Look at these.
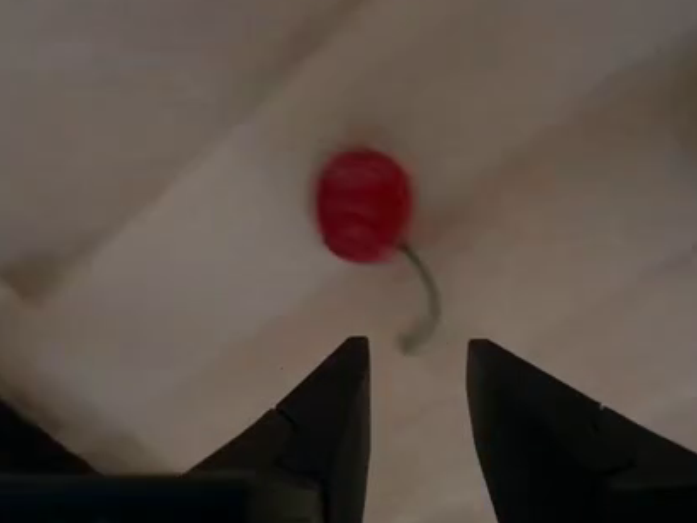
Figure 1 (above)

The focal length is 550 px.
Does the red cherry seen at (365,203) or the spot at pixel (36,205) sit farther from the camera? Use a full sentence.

Of the two, the red cherry seen at (365,203) and the spot at pixel (36,205), the farther is the spot at pixel (36,205).

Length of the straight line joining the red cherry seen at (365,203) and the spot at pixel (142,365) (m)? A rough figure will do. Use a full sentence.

The vector from the red cherry seen at (365,203) to the spot at pixel (142,365) has a length of 0.10 metres.

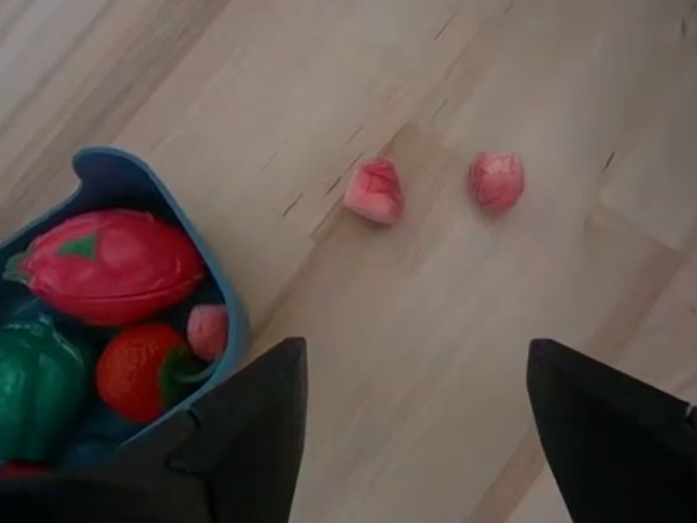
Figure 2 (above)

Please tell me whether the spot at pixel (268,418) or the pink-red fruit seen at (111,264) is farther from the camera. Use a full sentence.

Of the spot at pixel (268,418) and the pink-red fruit seen at (111,264), the camera is farther from the pink-red fruit seen at (111,264).

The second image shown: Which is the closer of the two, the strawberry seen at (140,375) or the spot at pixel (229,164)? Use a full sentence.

From the camera's viewpoint, the closer of the strawberry seen at (140,375) and the spot at pixel (229,164) is the strawberry seen at (140,375).

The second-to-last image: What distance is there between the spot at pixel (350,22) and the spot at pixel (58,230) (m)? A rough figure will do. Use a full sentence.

A straight line from the spot at pixel (350,22) to the spot at pixel (58,230) would be 0.10 metres long.

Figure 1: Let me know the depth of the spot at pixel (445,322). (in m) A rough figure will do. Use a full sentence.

From the look of it, the spot at pixel (445,322) is 0.15 metres from the camera.

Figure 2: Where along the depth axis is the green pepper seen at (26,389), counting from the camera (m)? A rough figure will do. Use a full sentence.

The green pepper seen at (26,389) sits 0.22 metres from the camera.

